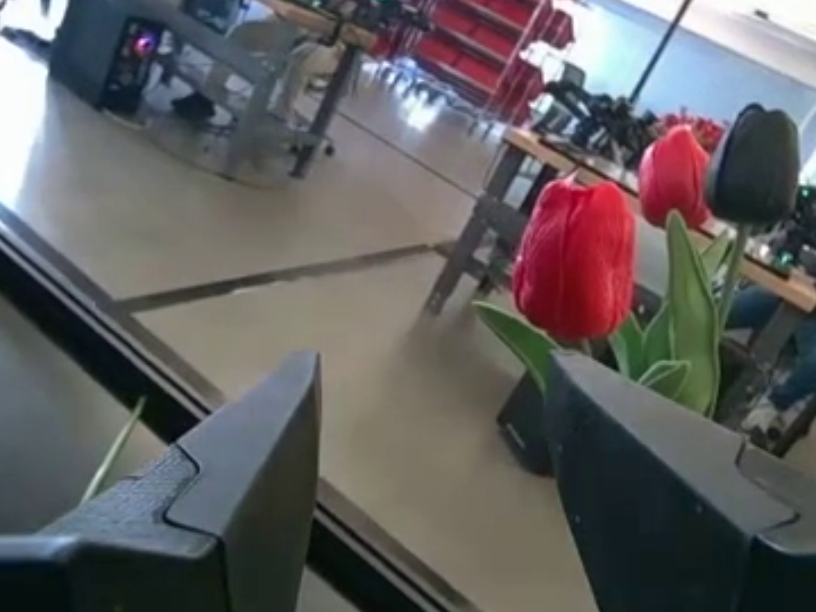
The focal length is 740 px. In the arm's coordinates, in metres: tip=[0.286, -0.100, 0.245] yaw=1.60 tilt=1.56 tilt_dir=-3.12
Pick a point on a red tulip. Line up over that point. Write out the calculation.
Red tulip: pixel (579, 257)
Going straight down, the gripper lands: below the picture
Offset right in the picture: about 0.041 m
Offset up in the picture: about 0.083 m
Picture right, in the arm's axes = (cos(yaw), sin(yaw)) = (cos(1.60), sin(1.60)) = (-0.029, 1.000)
Picture up, in the arm's axes = (-sin(yaw), cos(yaw)) = (-1.000, -0.029)
Move = offset right * picture right + offset up * picture up = 0.041 * (-0.029, 1.000) + 0.083 * (-1.000, -0.029) = (-0.084, 0.039) m
Goal = tip + move = (0.286, -0.100) + (-0.084, 0.039) = (0.202, -0.061) m
Distance to move = sqrt((-0.084)^2 + 0.039^2) = 0.093 m
Lined up to begin with (within 0.02 m)? 0.093 >= 0.02, so no
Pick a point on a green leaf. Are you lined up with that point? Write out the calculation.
Green leaf: pixel (529, 347)
Going straight down, the gripper lands: below the picture
Offset right in the picture: about 0.048 m
Offset up in the picture: about 0.095 m
Picture right, in the arm's axes = (cos(yaw), sin(yaw)) = (cos(1.60), sin(1.60)) = (-0.029, 1.000)
Picture up, in the arm's axes = (-sin(yaw), cos(yaw)) = (-1.000, -0.029)
Move = offset right * picture right + offset up * picture up = 0.048 * (-0.029, 1.000) + 0.095 * (-1.000, -0.029) = (-0.096, 0.045) m
Goal = tip + move = (0.286, -0.100) + (-0.096, 0.045) = (0.190, -0.055) m
Distance to move = sqrt((-0.096)^2 + 0.045^2) = 0.106 m
Lined up (within 0.02 m)? 0.106 >= 0.02, so no
